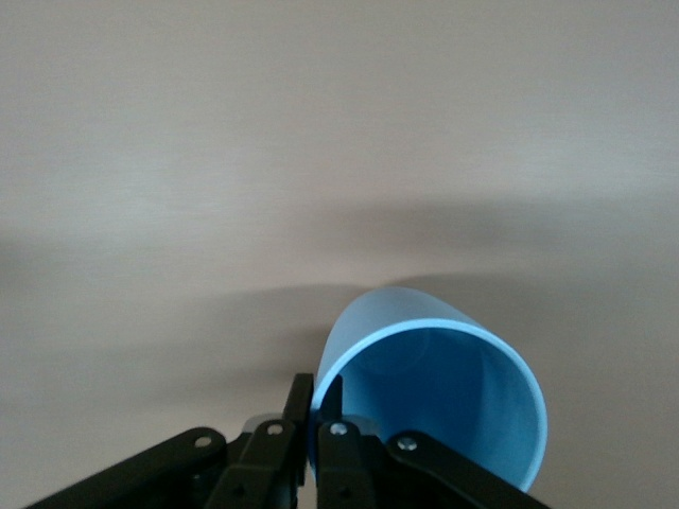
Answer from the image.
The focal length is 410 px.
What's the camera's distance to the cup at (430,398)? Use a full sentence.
The cup at (430,398) lies at roughly 198 mm from the camera.
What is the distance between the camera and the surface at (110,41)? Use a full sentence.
The depth of the surface at (110,41) is 224 mm.
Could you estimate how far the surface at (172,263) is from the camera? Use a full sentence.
The estimated depth of the surface at (172,263) from the camera is 241 mm.
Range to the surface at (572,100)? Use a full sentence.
In this image, the depth of the surface at (572,100) is roughly 240 mm.
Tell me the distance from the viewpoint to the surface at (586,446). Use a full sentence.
In camera coordinates, the surface at (586,446) has a depth of 269 mm.
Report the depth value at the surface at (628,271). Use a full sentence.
By my estimate, the surface at (628,271) is 255 mm from the camera.
